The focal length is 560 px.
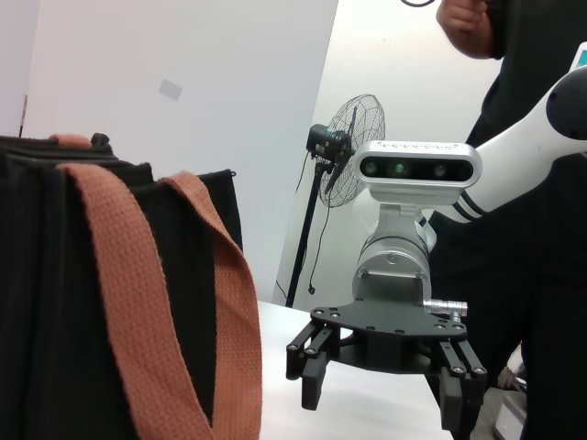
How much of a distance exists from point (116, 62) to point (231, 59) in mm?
158

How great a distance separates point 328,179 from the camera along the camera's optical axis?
257.9 cm

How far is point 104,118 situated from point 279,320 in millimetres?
375

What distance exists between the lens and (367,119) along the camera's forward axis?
240.8 cm

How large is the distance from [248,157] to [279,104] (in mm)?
87

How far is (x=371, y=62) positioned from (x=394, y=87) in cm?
14.5

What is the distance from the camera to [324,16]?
2.508 ft

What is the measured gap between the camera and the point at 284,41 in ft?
2.529

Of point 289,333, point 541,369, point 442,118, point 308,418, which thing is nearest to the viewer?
point 308,418

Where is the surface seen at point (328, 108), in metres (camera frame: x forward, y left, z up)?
(2.410, -0.178, 0.492)

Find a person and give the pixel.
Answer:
(527, 55)

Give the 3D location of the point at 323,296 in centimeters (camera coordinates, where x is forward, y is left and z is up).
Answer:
(276.0, -17.7, -36.7)

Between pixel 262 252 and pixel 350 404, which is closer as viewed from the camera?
pixel 350 404

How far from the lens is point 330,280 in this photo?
9.014ft

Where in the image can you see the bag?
(55,303)

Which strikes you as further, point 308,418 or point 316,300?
point 316,300

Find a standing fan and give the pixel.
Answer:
[349,150]

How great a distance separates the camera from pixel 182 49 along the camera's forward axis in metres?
0.773

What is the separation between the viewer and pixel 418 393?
600mm

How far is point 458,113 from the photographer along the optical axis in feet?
7.860
